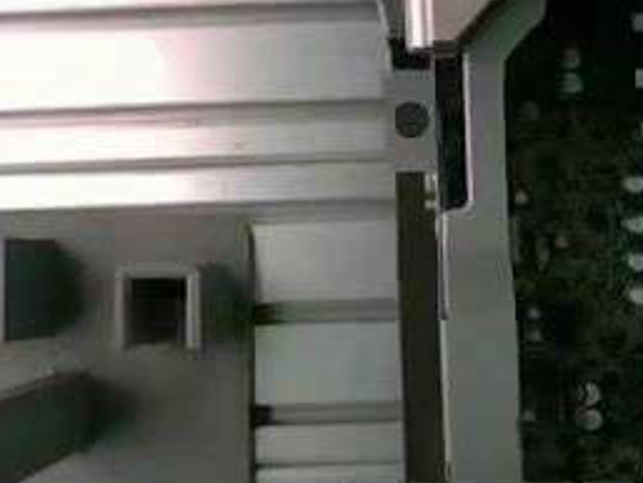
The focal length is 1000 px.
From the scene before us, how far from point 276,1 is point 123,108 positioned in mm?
74

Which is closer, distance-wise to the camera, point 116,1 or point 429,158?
point 429,158

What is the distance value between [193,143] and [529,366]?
6.19 inches

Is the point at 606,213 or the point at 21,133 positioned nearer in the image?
the point at 606,213

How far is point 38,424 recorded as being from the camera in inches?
13.80

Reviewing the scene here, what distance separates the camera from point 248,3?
0.399 m

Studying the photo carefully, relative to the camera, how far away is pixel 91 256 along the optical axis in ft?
1.312

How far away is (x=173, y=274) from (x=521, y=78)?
14.6 cm

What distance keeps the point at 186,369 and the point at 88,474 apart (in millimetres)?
55

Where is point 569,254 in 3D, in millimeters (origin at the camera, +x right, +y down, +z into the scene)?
(92, 5, 363)

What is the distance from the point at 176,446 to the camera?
0.395 m

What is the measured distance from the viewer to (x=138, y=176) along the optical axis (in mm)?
403

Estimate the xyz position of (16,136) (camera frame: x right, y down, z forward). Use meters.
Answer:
(-0.120, -0.042, 0.409)

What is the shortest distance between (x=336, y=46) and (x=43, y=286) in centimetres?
14.6

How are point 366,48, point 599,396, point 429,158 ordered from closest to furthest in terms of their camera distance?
point 429,158 < point 599,396 < point 366,48

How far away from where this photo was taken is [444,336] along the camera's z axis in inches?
8.86

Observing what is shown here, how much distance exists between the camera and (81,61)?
40.6 centimetres

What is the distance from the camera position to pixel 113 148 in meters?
0.405

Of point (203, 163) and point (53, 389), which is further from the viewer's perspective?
point (203, 163)

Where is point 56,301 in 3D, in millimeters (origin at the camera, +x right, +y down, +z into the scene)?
(-102, 23, 400)

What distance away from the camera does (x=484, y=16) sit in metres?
0.231

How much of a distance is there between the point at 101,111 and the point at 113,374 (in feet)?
0.340

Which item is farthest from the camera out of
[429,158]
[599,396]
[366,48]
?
[366,48]
